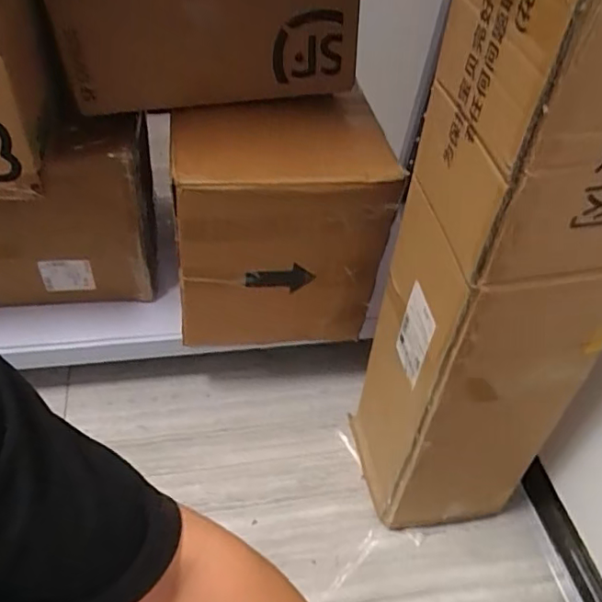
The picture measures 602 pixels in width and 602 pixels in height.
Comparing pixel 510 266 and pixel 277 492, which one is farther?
pixel 277 492

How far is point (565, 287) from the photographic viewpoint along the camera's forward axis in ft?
1.75

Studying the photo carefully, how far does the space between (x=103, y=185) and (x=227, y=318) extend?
0.27 m

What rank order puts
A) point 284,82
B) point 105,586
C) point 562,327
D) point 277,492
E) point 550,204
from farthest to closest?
point 277,492, point 284,82, point 562,327, point 550,204, point 105,586

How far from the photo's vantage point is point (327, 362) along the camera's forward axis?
1.10 meters

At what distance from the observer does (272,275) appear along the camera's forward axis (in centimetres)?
80.9

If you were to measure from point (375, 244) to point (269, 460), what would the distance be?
1.388 feet

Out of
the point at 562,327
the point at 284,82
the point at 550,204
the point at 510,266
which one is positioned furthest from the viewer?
the point at 284,82

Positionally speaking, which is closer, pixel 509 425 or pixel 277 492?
pixel 509 425

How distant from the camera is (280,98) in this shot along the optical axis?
80.1 centimetres

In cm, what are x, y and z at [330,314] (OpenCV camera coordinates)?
(4.7, 2.2, 88.4)

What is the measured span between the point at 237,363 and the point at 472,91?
0.72 metres

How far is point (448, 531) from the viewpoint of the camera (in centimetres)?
91.0

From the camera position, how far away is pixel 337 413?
1.03 meters

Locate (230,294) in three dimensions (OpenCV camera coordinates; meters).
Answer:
(-0.108, -0.010, 0.833)

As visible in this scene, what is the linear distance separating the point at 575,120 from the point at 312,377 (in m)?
0.77

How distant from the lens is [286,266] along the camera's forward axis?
2.633 feet

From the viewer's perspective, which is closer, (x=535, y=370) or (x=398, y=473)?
(x=535, y=370)

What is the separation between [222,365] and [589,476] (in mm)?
638

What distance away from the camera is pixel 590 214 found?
0.47m

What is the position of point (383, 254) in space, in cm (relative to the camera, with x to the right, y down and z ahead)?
(12.6, -7.2, 84.0)

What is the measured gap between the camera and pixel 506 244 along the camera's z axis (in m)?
0.47

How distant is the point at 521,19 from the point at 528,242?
0.18 m
